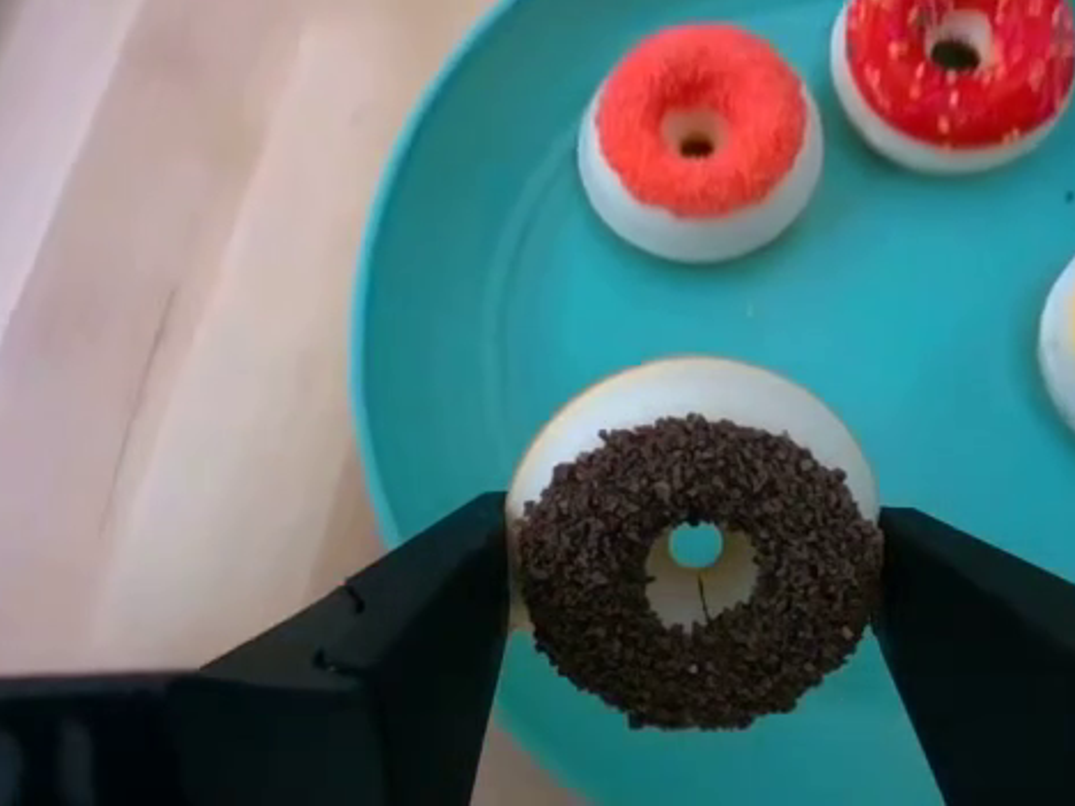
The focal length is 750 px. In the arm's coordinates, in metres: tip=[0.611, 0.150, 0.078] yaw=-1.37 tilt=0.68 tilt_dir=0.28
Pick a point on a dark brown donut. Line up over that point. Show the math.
Dark brown donut: pixel (685, 471)
Going straight down, the gripper lands at: (697, 528)
Offset right in the picture ≈ -0.001 m
Offset up in the picture ≈ 0.003 m
Picture right, in the arm's axes = (cos(yaw), sin(yaw)) = (cos(-1.37), sin(-1.37)) = (0.199, -0.980)
Picture up, in the arm's axes = (-sin(yaw), cos(yaw)) = (0.980, 0.199)
Move = offset right × picture right + offset up × picture up = -0.001 × (0.199, -0.980) + 0.003 × (0.980, 0.199) = (0.003, 0.002) m
Target = tip + move = (0.611, 0.150) + (0.003, 0.002) = (0.614, 0.152) m
Distance to move = √(0.003² + 0.002²) = 0.004 m
Lined up to begin with (within 0.02 m)? 0.004 < 0.02, so yes
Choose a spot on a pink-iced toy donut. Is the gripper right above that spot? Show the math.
Pink-iced toy donut: pixel (701, 125)
Going straight down, the gripper lands at: (697, 528)
Offset right in the picture ≈ 0.004 m
Offset up in the picture ≈ 0.085 m
Picture right, in the arm's axes = (cos(yaw), sin(yaw)) = (cos(-1.37), sin(-1.37)) = (0.199, -0.980)
Picture up, in the arm's axes = (-sin(yaw), cos(yaw)) = (0.980, 0.199)
Move = offset right × picture right + offset up × picture up = 0.004 × (0.199, -0.980) + 0.085 × (0.980, 0.199) = (0.084, 0.013) m
Target = tip + move = (0.611, 0.150) + (0.084, 0.013) = (0.695, 0.163) m
Distance to move = √(0.084² + 0.013²) = 0.085 m
Lined up (within 0.02 m)? 0.085 ≥ 0.02, so no
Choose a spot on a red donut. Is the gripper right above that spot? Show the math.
Red donut: pixel (961, 44)
Going straight down, the gripper lands at: (697, 528)
Offset right in the picture ≈ 0.059 m
Offset up in the picture ≈ 0.104 m
Picture right, in the arm's axes = (cos(yaw), sin(yaw)) = (cos(-1.37), sin(-1.37)) = (0.199, -0.980)
Picture up, in the arm's axes = (-sin(yaw), cos(yaw)) = (0.980, 0.199)
Move = offset right × picture right + offset up × picture up = 0.059 × (0.199, -0.980) + 0.104 × (0.980, 0.199) = (0.114, -0.037) m
Target = tip + move = (0.611, 0.150) + (0.114, -0.037) = (0.725, 0.113) m
Distance to move = √(0.114² + (-0.037)²) = 0.120 m
Lined up (within 0.02 m)? 0.120 ≥ 0.02, so no
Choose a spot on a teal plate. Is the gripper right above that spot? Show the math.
Teal plate: pixel (880, 308)
Going straight down, the gripper lands at: (697, 528)
Offset right in the picture ≈ 0.041 m
Offset up in the picture ≈ 0.051 m
Picture right, in the arm's axes = (cos(yaw), sin(yaw)) = (cos(-1.37), sin(-1.37)) = (0.199, -0.980)
Picture up, in the arm's axes = (-sin(yaw), cos(yaw)) = (0.980, 0.199)
Move = offset right × picture right + offset up × picture up = 0.041 × (0.199, -0.980) + 0.051 × (0.980, 0.199) = (0.058, -0.030) m
Target = tip + move = (0.611, 0.150) + (0.058, -0.030) = (0.669, 0.120) m
Distance to move = √(0.058² + (-0.030)²) = 0.065 m
Lined up (within 0.02 m)? 0.065 ≥ 0.02, so no
